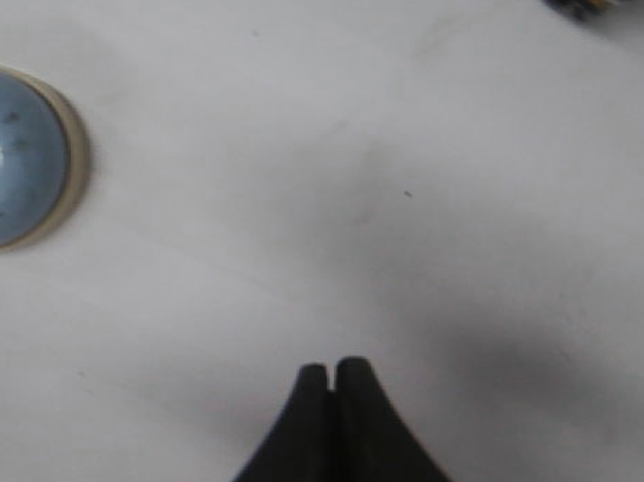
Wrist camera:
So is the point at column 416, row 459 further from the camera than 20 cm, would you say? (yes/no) No
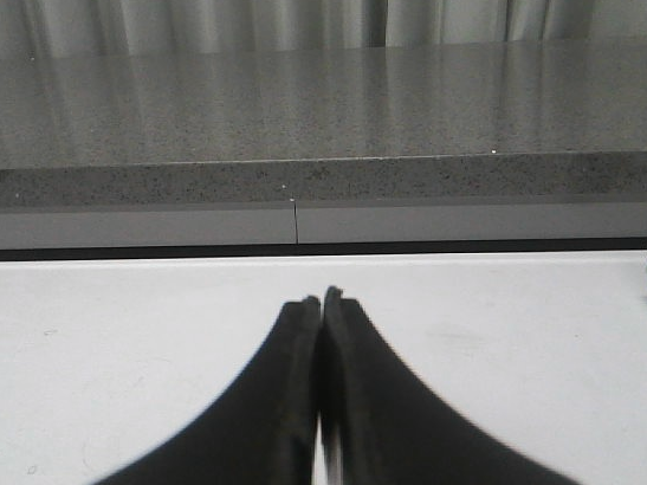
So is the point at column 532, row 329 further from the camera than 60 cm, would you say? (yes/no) No
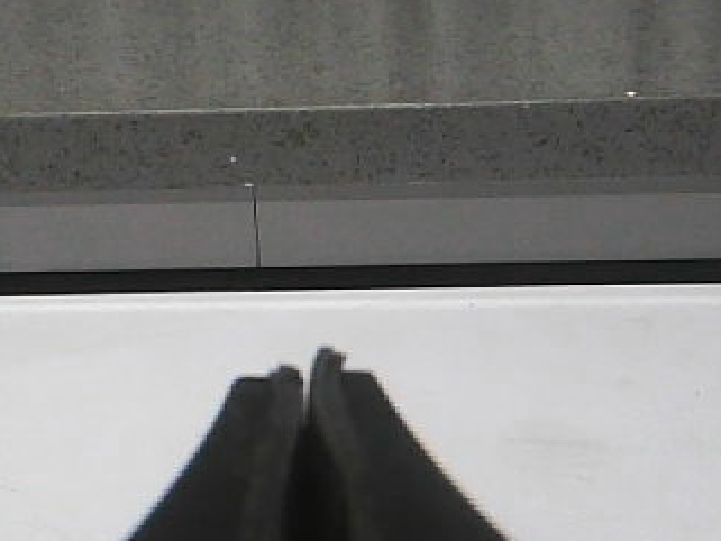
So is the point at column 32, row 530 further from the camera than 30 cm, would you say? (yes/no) Yes
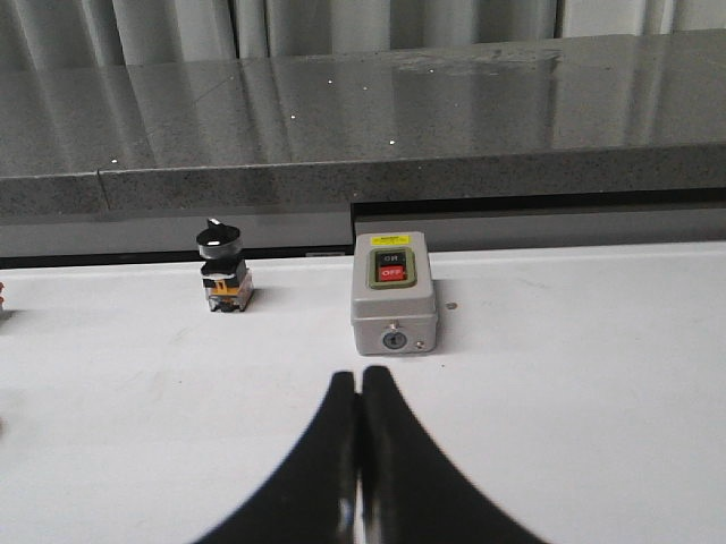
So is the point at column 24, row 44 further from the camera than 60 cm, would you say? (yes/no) Yes
